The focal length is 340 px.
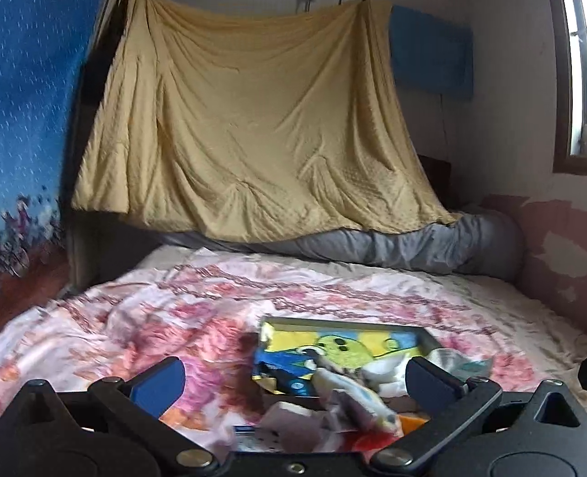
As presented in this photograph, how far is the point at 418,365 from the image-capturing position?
120 millimetres

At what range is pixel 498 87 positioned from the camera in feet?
5.18

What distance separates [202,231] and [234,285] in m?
0.42

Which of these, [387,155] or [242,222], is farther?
[387,155]

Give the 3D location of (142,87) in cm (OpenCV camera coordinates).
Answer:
(-64.9, -67.7, 128.7)

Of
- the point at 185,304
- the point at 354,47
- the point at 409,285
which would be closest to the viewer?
the point at 185,304

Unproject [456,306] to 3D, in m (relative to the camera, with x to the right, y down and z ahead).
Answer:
(0.502, 0.198, 0.955)

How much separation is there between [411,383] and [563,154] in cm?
150.8

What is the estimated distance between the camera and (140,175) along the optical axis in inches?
49.64

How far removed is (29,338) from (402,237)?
4.142 feet

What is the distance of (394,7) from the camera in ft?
6.09

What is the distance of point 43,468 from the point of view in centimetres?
4.1

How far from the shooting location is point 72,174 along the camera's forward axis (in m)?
1.19

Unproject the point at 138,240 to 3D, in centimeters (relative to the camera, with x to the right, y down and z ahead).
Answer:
(-66.2, -0.3, 135.8)

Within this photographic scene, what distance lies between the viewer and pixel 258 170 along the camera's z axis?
1.46 meters

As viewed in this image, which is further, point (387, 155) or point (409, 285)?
point (387, 155)

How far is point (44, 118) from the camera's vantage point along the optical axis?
36.97 inches

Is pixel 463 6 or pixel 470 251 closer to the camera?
pixel 470 251

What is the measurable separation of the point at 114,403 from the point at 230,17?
81.79 inches

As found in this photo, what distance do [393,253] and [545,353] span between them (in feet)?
2.43

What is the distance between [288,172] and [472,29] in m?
1.78

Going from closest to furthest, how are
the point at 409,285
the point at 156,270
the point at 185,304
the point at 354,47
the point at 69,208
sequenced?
1. the point at 185,304
2. the point at 156,270
3. the point at 409,285
4. the point at 69,208
5. the point at 354,47

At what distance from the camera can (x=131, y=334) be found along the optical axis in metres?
0.56
